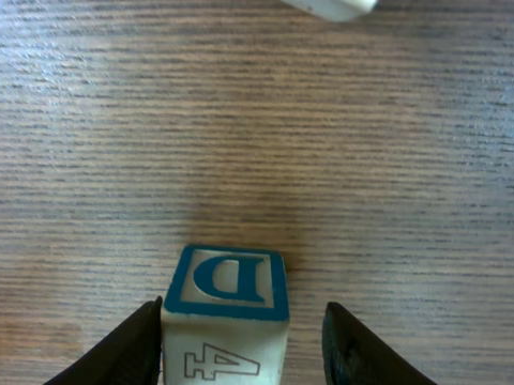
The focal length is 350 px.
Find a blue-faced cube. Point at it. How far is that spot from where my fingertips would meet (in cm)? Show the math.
Where the fingertips would meet: at (242, 318), depth ~ 9.5 cm
Blue-faced cube: at (226, 306), depth ~ 8.2 cm
Forward = object depth - fingertip depth = 8.2 - 9.5 = -1.3 cm
Right of the fingertips ~ -0.4 cm
Down from the fingertips ~ -0.8 cm
Total distance = sqrt(forward**2 + right**2 + down**2) = sqrt((-1.3)**2 + (-0.4)**2 + (-0.8)**2) = 1.6 cm
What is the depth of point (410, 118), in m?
0.09
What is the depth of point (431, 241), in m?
0.10
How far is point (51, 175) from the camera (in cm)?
9.8
